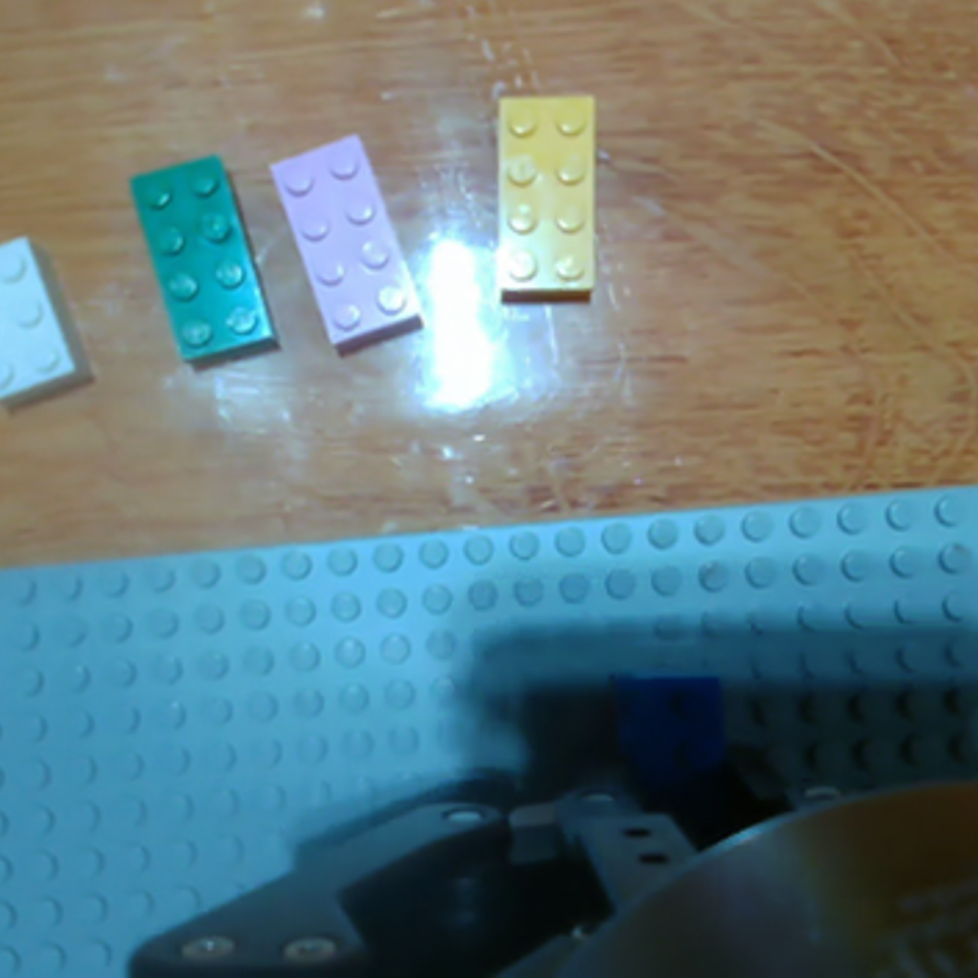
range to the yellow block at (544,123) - 20 centimetres.
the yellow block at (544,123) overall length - 3 centimetres.
